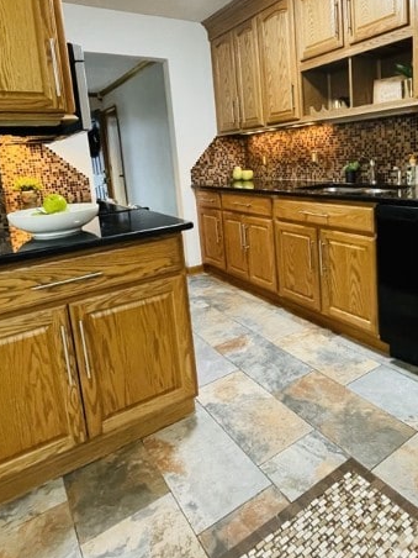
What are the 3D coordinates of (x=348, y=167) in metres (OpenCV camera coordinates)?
(1.06, -0.85, 2.68)

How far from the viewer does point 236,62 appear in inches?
126

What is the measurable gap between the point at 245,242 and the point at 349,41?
1.72m

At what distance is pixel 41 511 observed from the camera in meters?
1.63

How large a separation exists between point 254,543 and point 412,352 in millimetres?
1213

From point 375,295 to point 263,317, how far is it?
0.97 meters

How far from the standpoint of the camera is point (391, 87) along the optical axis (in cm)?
207

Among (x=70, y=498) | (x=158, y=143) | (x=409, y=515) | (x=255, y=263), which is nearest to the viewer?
(x=409, y=515)

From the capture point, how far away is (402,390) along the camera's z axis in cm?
191

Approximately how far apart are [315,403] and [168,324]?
2.65ft

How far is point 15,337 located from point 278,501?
107 centimetres

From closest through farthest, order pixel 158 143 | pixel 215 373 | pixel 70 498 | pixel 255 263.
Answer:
1. pixel 70 498
2. pixel 215 373
3. pixel 255 263
4. pixel 158 143

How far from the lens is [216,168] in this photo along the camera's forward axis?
154 inches

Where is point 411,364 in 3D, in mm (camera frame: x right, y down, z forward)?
(1122, 456, 2090)

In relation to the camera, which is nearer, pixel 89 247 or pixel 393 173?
pixel 89 247

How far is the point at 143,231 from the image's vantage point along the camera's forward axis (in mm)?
1567

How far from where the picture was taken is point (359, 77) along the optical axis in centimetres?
227

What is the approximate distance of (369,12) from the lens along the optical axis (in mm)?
1924

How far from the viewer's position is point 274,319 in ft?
9.42

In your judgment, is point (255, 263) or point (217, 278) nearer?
point (255, 263)

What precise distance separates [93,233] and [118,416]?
0.76 meters

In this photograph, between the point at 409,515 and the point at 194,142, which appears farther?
the point at 194,142

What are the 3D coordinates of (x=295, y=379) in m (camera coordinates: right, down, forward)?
(0.47, 0.51, 2.12)
